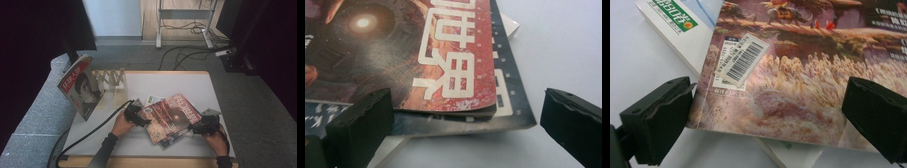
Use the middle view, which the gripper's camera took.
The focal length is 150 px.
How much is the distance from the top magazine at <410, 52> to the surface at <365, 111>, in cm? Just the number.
6.2
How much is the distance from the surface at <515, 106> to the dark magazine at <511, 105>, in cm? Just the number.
0.2
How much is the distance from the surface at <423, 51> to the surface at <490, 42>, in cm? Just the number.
5.2
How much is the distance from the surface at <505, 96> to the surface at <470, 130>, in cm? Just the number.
3.3
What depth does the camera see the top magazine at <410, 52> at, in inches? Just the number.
4.4
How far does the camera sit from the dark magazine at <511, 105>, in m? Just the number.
0.101
